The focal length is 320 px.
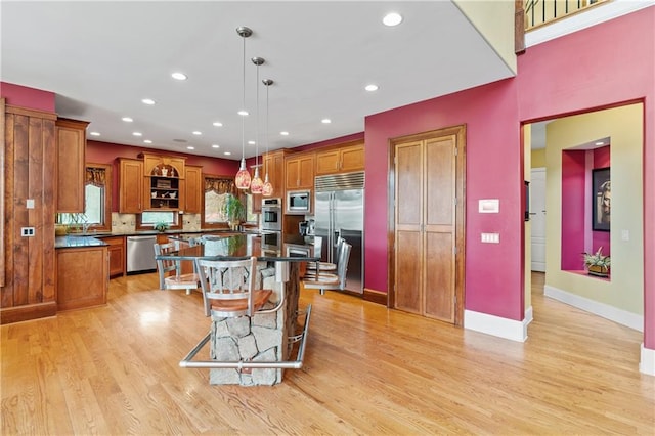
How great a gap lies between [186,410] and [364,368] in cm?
135

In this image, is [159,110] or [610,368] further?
[159,110]

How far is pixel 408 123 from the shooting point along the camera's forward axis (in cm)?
415

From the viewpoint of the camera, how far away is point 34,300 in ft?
12.3

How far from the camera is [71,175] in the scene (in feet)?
13.8

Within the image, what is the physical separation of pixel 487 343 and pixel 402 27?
3.02 m

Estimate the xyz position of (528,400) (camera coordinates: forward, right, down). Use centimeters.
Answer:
(219, 139, 127)

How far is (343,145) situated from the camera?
209 inches

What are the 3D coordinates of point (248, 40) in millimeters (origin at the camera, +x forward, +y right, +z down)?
(2576, -648, -1450)

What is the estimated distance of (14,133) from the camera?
3.58 metres

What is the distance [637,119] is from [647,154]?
60.8 inches

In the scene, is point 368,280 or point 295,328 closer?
point 295,328

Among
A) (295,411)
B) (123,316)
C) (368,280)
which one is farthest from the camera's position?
(368,280)

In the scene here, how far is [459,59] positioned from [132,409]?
3.76 meters

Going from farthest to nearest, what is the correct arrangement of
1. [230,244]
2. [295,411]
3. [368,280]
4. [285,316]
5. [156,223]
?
[156,223], [368,280], [230,244], [285,316], [295,411]

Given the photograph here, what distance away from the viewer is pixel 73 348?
2.96 m

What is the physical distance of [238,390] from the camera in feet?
7.56

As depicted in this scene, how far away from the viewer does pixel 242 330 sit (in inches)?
95.8

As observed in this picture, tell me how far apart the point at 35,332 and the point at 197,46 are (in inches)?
135

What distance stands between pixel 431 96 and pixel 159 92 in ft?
10.6

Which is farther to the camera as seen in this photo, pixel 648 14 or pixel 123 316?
pixel 123 316

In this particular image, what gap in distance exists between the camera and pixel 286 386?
2.34 metres

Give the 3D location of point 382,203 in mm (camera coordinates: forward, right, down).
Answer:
(4480, 778, -211)
